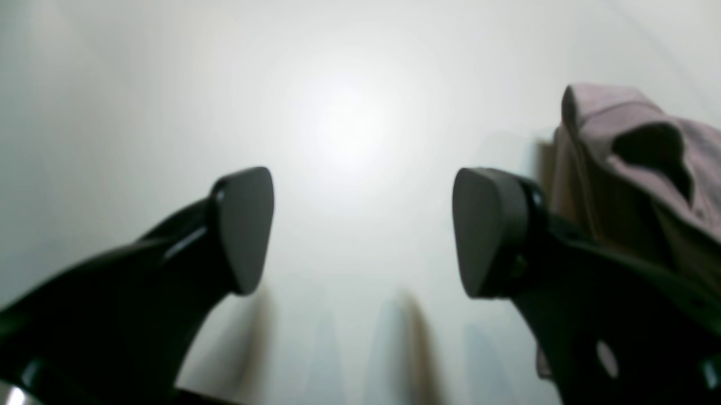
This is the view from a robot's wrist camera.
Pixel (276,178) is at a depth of 18.0 centimetres.
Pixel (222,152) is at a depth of 18.1 centimetres.
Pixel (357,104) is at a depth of 20.1 centimetres.
